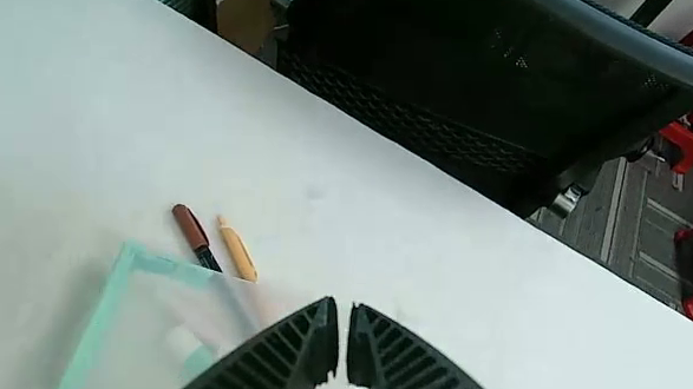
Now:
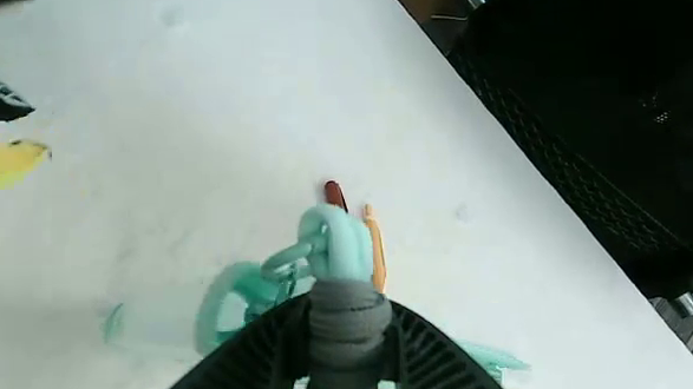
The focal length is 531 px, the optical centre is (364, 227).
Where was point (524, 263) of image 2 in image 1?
[389, 217]
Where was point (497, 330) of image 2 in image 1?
[381, 285]
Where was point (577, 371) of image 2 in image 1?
[466, 295]
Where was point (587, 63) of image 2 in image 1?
[392, 22]
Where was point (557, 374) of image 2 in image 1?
[448, 304]
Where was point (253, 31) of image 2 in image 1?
[53, 91]
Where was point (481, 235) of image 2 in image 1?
[340, 206]
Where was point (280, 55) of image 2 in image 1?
[88, 105]
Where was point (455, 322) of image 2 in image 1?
[338, 292]
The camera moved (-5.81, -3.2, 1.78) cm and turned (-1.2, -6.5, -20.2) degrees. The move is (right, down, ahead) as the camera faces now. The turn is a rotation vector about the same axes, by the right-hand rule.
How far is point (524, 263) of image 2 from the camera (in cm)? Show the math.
Match in image 1: (389, 217)
Lens distortion: small
Without the rotation = (389, 217) rotated by (1.2, 6.5, 20.2) degrees = (453, 226)
Disparity in x = 453 - 524 = -71 px
Pixels from centre = 453 - 364 = 89 px
Depth = (focal length × move right - pixels from centre × move ahead) / disparity = (531 × (-5.81) - 89 × 1.78) / (-71) = (-3085.11 - 158.42) / (-71) = -3243.53 / (-71) = 45.7 cm
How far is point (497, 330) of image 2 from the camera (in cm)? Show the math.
Match in image 1: (381, 285)
Lens distortion: small
Without the rotation = (381, 285) rotated by (1.2, 6.5, 20.2) degrees = (421, 287)
Disparity in x = 421 - 497 = -76 px
Pixels from centre = 421 - 364 = 57 px
Depth = (focal length × move right - pixels from centre × move ahead) / disparity = (531 × (-5.81) - 57 × 1.78) / (-76) = (-3085.11 - 101.46) / (-76) = -3186.57 / (-76) = 41.9 cm
